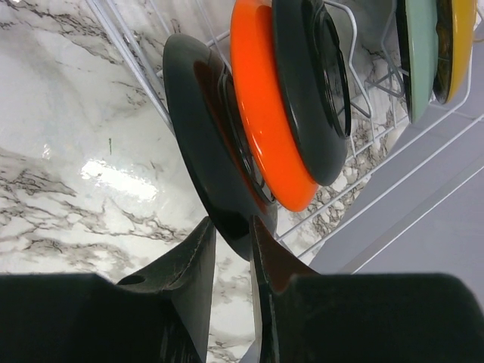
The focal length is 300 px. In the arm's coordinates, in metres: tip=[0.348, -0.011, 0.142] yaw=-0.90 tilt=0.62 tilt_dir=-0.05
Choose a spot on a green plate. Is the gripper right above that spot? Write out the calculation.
Green plate: at (418, 53)
Spot straight below the gripper: (231, 221)
Error right in the image ≈ 0.135 m
Error up in the image ≈ 0.077 m
Image right, in the arm's axes = (cos(yaw), sin(yaw)) = (cos(-0.90), sin(-0.90)) = (0.622, -0.783)
Image up, in the arm's axes = (-sin(yaw), cos(yaw)) = (0.783, 0.622)
Move = error right × image right + error up × image up = 0.135 × (0.622, -0.783) + 0.077 × (0.783, 0.622) = (0.144, -0.058) m
Goal = tip + move = (0.348, -0.011) + (0.144, -0.058) = (0.492, -0.069) m
Length of the move = √(0.144² + (-0.058)²) = 0.155 m
Lined up (within 0.02 m)? 0.155 ≥ 0.02, so no
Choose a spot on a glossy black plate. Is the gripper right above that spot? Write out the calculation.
Glossy black plate: at (200, 144)
Spot straight below the gripper: (231, 221)
Error right in the image ≈ -0.010 m
Error up in the image ≈ 0.039 m
Image right, in the arm's axes = (cos(yaw), sin(yaw)) = (cos(-0.90), sin(-0.90)) = (0.622, -0.783)
Image up, in the arm's axes = (-sin(yaw), cos(yaw)) = (0.783, 0.622)
Move = error right × image right + error up × image up = -0.010 × (0.622, -0.783) + 0.039 × (0.783, 0.622) = (0.024, 0.032) m
Goal = tip + move = (0.348, -0.011) + (0.024, 0.032) = (0.372, 0.021) m
Length of the move = √(0.024² + 0.032²) = 0.040 m
Lined up (within 0.02 m)? 0.040 ≥ 0.02, so no
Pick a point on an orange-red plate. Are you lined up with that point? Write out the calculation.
Orange-red plate: at (265, 113)
Spot straight below the gripper: (231, 221)
Error right in the image ≈ 0.025 m
Error up in the image ≈ 0.049 m
Image right, in the arm's axes = (cos(yaw), sin(yaw)) = (cos(-0.90), sin(-0.90)) = (0.622, -0.783)
Image up, in the arm's axes = (-sin(yaw), cos(yaw)) = (0.783, 0.622)
Move = error right × image right + error up × image up = 0.025 × (0.622, -0.783) + 0.049 × (0.783, 0.622) = (0.054, 0.011) m
Goal = tip + move = (0.348, -0.011) + (0.054, 0.011) = (0.402, 0.000) m
Length of the move = √(0.054² + 0.011²) = 0.055 m
Lined up (within 0.02 m)? 0.055 ≥ 0.02, so no
